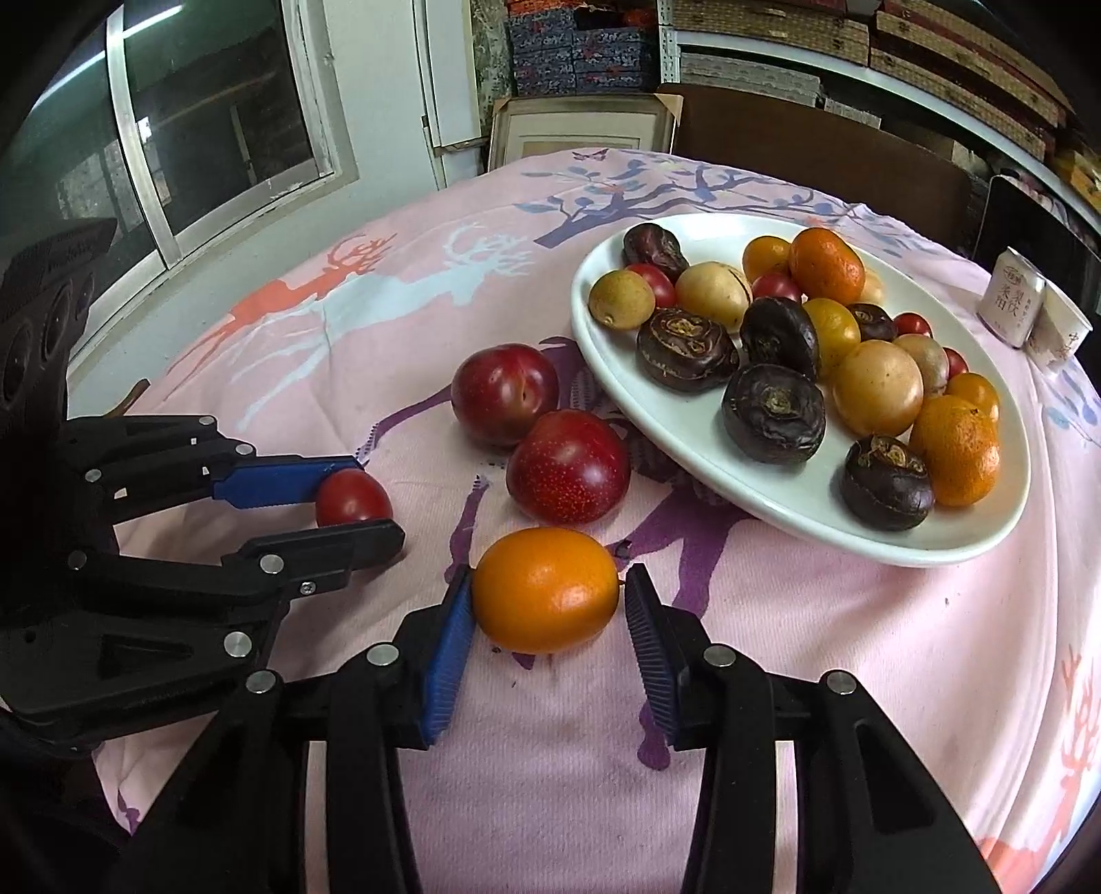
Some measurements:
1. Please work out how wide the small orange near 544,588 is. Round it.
0.04 m
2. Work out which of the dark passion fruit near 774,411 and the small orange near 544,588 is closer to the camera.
The small orange
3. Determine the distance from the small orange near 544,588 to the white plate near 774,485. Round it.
0.10 m
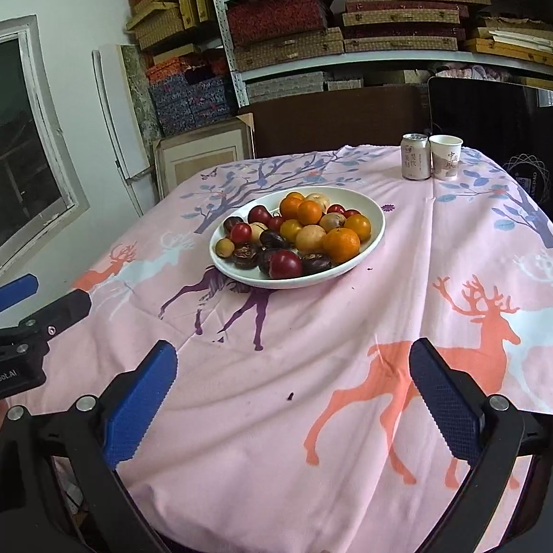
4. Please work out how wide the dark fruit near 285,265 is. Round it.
0.04 m
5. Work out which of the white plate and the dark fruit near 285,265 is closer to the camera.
The dark fruit
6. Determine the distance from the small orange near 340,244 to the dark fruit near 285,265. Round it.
0.07 m
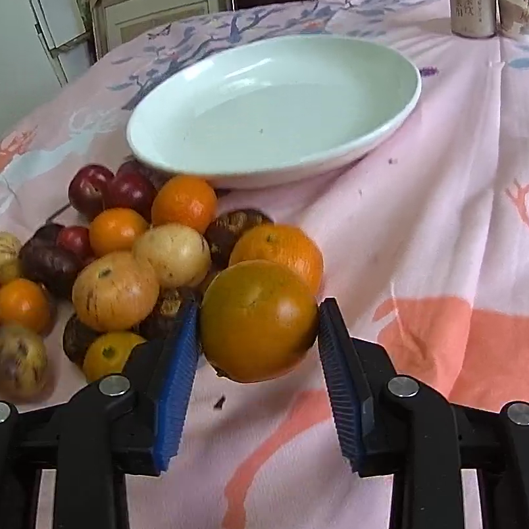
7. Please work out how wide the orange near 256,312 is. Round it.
0.03 m
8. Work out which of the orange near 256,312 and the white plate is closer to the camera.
The orange
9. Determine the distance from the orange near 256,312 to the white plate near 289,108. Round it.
0.28 m
